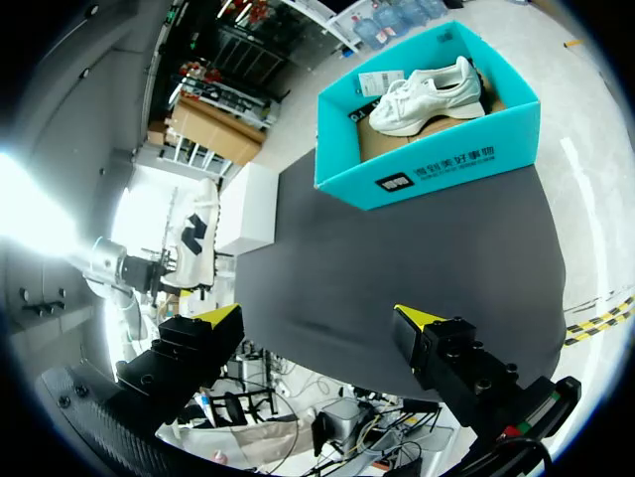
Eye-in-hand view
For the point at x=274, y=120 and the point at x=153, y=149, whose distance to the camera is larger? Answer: point at x=153, y=149
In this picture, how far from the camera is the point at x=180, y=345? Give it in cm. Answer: 6.1
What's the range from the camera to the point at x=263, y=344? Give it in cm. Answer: 70.5
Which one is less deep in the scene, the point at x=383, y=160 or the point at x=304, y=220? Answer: point at x=383, y=160
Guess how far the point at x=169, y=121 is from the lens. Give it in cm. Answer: 306.5
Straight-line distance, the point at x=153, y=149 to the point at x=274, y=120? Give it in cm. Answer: 331.9
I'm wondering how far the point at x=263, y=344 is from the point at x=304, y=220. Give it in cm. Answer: 49.5
